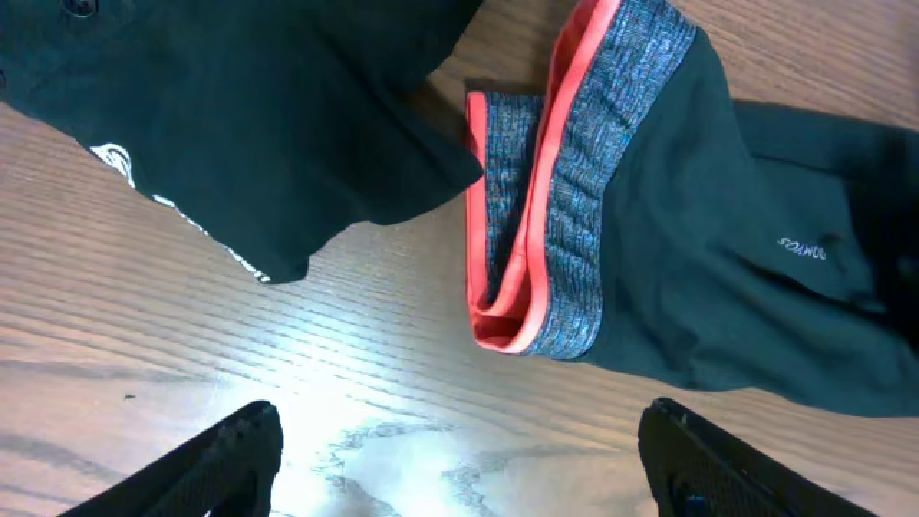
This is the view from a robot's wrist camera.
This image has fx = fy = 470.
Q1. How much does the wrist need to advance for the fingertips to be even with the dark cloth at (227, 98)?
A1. Close to 13.2 centimetres.

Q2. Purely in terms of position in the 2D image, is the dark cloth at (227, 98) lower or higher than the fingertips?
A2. In the 2D image, the dark cloth at (227, 98) appears higher than the fingertips.

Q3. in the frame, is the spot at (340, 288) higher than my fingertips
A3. Yes.

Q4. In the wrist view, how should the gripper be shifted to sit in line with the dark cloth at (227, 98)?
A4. Shift 9.8 centimetres left and 4.7 centimetres up.

